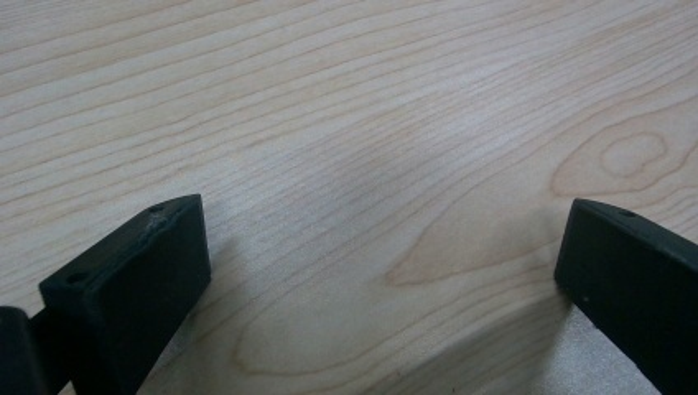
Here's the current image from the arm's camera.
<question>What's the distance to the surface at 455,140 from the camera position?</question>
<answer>114 millimeters</answer>
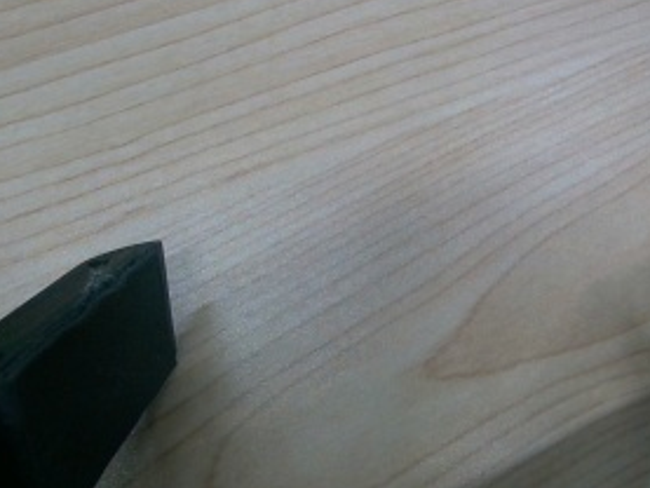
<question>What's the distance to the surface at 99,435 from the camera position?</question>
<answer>69 millimeters</answer>
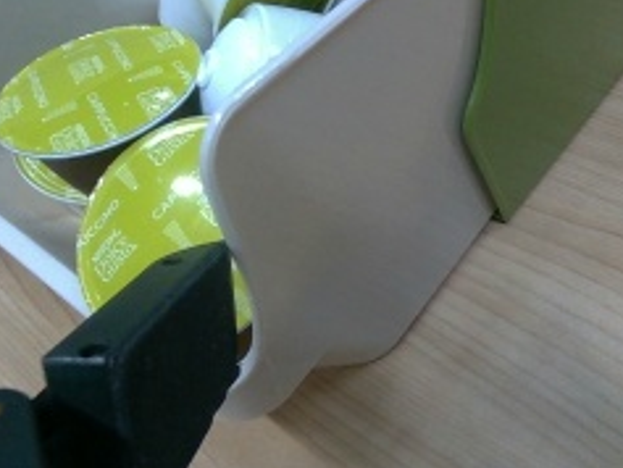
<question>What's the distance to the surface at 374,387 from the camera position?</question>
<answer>171 millimeters</answer>
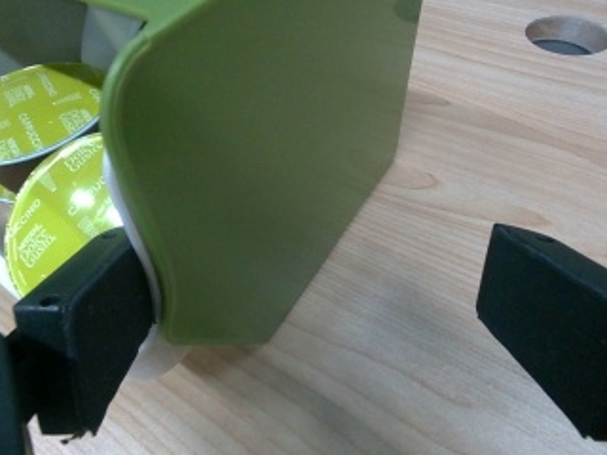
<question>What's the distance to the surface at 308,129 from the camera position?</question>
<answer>116 millimeters</answer>
